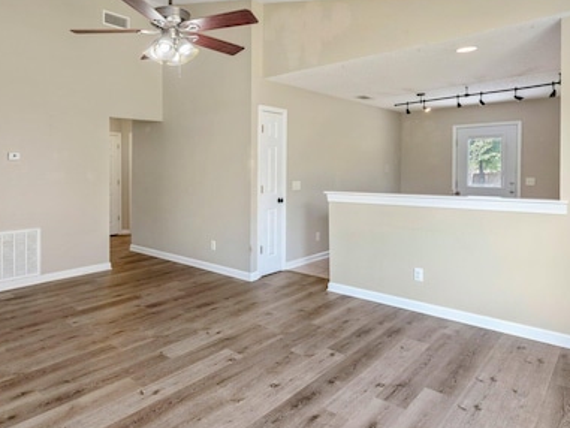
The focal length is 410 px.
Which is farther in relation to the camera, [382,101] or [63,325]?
[382,101]

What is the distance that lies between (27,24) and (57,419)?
13.2ft

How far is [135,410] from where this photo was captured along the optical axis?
2377mm

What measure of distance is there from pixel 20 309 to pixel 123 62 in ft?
10.4

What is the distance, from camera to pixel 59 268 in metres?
4.76

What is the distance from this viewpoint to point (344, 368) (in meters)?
3.02

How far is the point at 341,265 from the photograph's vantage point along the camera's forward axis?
186 inches

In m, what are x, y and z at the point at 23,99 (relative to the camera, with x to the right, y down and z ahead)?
(-2.90, -1.26, 4.19)

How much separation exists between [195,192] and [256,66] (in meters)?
1.84

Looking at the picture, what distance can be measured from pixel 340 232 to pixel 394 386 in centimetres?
208

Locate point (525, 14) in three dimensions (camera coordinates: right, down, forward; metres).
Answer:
(1.87, -1.58, 3.35)

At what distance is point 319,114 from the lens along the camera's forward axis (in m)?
6.04

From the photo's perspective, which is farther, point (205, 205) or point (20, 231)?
point (205, 205)

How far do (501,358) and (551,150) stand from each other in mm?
4936

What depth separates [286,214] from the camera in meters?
5.56

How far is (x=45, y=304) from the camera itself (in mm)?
3967

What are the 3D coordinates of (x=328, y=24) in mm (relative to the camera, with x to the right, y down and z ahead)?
(450, -2052, 4378)

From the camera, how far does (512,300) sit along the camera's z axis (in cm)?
378

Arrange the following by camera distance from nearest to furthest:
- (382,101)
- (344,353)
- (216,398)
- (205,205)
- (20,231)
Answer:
1. (216,398)
2. (344,353)
3. (20,231)
4. (205,205)
5. (382,101)

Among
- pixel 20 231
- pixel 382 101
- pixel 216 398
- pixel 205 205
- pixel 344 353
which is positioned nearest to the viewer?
pixel 216 398

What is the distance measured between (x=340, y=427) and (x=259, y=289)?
2.48m

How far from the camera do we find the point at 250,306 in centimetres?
420

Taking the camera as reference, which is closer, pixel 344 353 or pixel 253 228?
pixel 344 353
